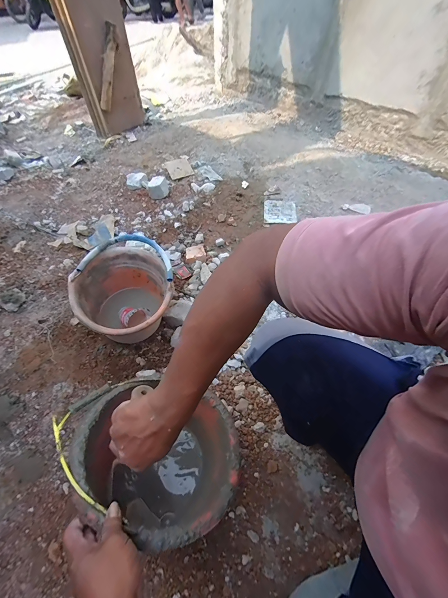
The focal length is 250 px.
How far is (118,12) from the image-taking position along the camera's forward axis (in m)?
1.586

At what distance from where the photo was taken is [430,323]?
0.533 feet

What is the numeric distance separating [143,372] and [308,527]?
1.763 ft

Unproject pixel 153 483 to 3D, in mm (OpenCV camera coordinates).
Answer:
(-154, 404, 550)

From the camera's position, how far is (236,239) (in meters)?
1.131

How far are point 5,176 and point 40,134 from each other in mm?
755

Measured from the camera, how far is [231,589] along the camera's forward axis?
0.489m

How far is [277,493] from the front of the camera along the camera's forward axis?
1.931ft

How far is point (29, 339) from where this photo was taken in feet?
2.550

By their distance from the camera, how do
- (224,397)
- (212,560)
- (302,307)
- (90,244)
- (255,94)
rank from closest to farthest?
(302,307)
(212,560)
(224,397)
(90,244)
(255,94)

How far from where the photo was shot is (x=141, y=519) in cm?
50.5

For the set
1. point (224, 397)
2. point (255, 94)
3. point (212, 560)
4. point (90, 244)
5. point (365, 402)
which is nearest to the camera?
point (365, 402)

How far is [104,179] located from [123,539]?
5.405ft

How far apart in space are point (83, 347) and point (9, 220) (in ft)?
3.121

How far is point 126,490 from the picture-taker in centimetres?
52.0

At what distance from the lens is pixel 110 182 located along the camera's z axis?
1457mm

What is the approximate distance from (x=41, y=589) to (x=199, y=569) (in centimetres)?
30.8

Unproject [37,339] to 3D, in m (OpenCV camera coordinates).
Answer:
(-0.577, 0.124, 0.777)

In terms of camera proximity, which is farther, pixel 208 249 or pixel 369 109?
pixel 369 109

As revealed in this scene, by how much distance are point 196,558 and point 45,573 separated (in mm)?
300

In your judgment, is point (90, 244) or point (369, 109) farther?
point (369, 109)

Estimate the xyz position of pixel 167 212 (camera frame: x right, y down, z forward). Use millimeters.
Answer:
(-274, -422, 1221)

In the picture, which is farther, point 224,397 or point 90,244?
point 90,244
